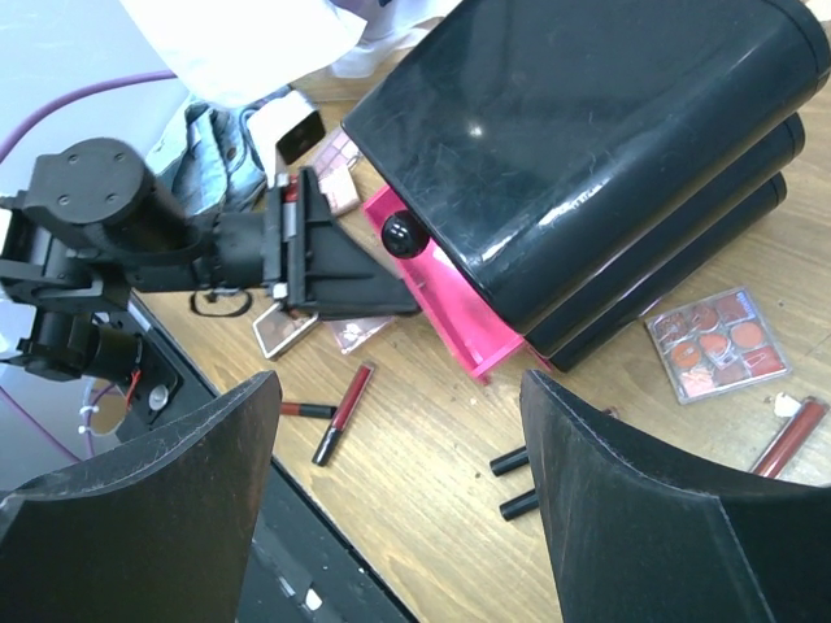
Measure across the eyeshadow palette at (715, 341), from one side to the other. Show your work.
Physical span ≈ 6.5 cm
Opposite edges: (701, 300), (732, 388)
Span in pixels = sqrt((732 - 701)^2 + (388 - 300)^2) = 93 px
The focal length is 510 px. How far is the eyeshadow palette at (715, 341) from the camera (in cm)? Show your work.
Depth = focal length * physical span / span in pixels = 510 * 6.5 / 93 = 35.6 cm
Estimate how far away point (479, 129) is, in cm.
27.5
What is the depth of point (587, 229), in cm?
24.1
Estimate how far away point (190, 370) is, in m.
0.597
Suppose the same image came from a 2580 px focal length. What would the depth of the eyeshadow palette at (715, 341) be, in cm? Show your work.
Depth = focal length * physical span / span in pixels = 2580 * 6.5 / 93 = 180.3 cm
